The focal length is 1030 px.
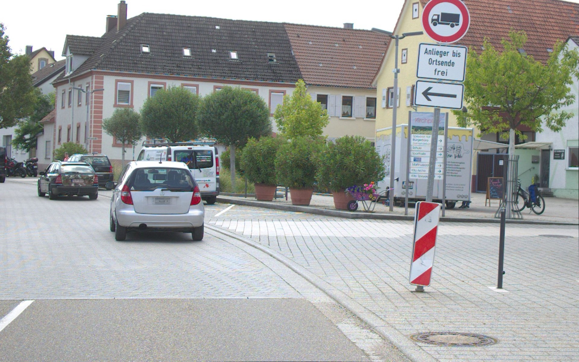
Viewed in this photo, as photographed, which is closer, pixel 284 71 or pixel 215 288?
pixel 215 288

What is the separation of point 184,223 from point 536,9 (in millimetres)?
51413

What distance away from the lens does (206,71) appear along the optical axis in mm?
71294

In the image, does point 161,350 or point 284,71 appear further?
point 284,71

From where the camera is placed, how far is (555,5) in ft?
221

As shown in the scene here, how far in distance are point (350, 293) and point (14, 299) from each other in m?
3.86

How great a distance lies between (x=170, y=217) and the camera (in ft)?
65.0

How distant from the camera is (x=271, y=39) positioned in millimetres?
75189

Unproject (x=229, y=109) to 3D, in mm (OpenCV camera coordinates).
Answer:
(-2292, -2648, 40628)

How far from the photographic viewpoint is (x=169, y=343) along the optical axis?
870 cm

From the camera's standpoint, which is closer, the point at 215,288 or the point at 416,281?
the point at 215,288

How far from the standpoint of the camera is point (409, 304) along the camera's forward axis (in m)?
11.4

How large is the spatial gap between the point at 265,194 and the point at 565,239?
14304 millimetres

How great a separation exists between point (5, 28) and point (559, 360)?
66.9m

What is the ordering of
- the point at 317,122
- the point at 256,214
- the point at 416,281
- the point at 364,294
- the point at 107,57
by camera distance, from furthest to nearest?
the point at 107,57
the point at 317,122
the point at 256,214
the point at 416,281
the point at 364,294

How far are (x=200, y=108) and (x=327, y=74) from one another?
1111 inches

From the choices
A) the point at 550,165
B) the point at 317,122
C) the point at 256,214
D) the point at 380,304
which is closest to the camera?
the point at 380,304

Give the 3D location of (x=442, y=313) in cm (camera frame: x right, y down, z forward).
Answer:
(161, 140, 1071)

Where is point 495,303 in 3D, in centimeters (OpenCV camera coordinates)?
(235, 141, 1167)

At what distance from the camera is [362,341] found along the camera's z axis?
9097mm

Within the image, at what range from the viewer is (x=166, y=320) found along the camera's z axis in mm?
10036

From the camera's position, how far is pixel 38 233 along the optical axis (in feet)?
73.0

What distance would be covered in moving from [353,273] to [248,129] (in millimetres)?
26091
